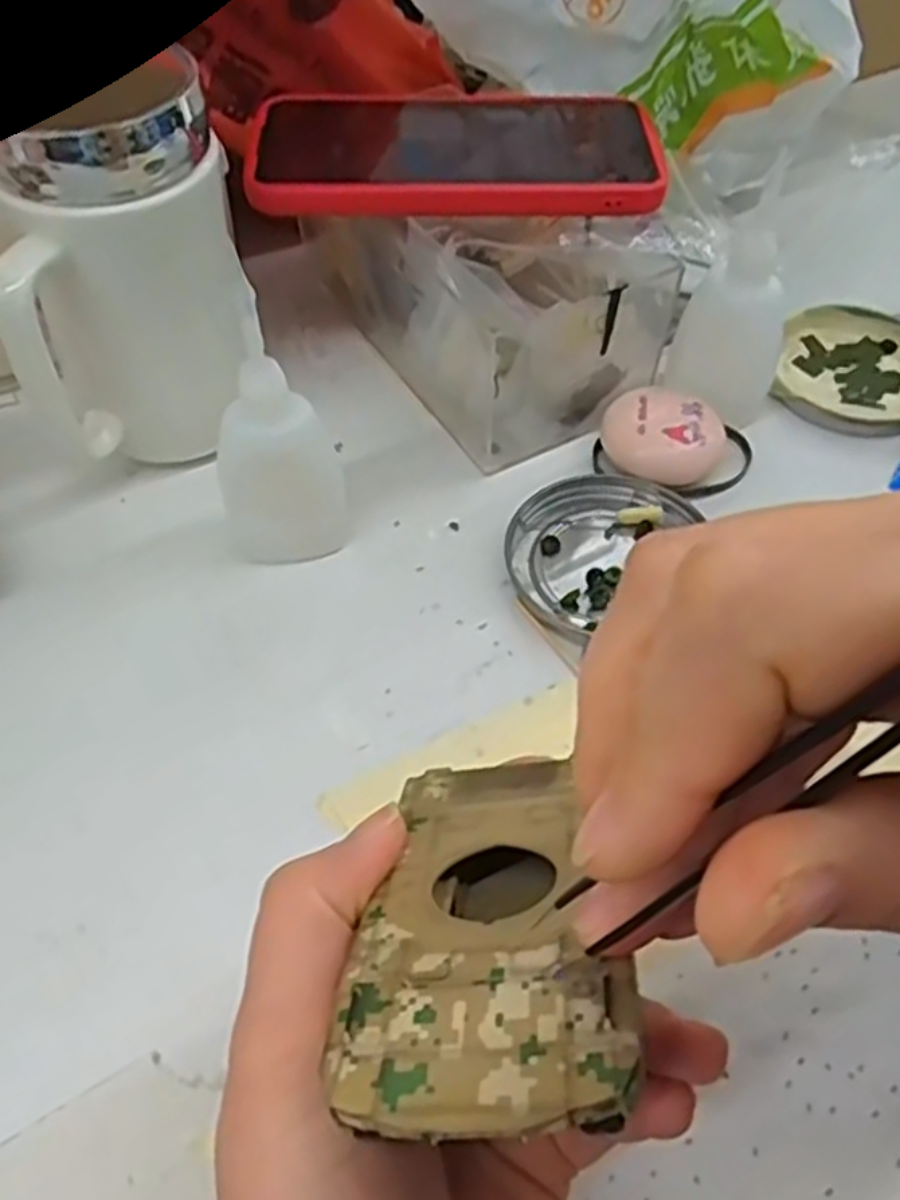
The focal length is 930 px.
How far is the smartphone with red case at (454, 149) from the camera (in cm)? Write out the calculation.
Edges: (246, 155), (666, 157)
Actual size ~ 17.8 cm
Apparent size = sqrt((666 - 246)**2 + (157 - 155)**2) = 420 px
Depth = focal length * actual size / apparent size = 930 * 17.8 / 420 = 39.4 cm
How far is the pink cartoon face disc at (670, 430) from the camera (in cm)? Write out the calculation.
Edges: (599, 436), (726, 436)
Actual size ~ 5.2 cm
Apparent size = 726 - 599 = 127 px
Depth = focal length * actual size / apparent size = 930 * 5.2 / 127 = 38.1 cm
